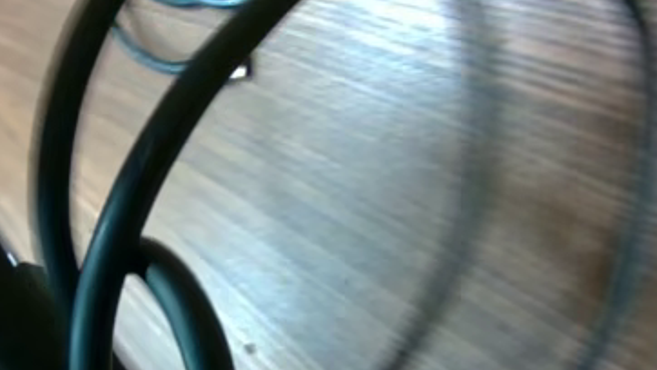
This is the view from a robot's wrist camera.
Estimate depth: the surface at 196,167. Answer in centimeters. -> 28.2 centimeters
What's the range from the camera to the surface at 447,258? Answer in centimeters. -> 20.6 centimeters
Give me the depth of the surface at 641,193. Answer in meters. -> 0.173 meters
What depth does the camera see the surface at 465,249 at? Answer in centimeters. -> 20.2 centimeters
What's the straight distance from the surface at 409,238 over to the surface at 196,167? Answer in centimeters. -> 11.7 centimeters
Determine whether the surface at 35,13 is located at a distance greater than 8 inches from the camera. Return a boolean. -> true
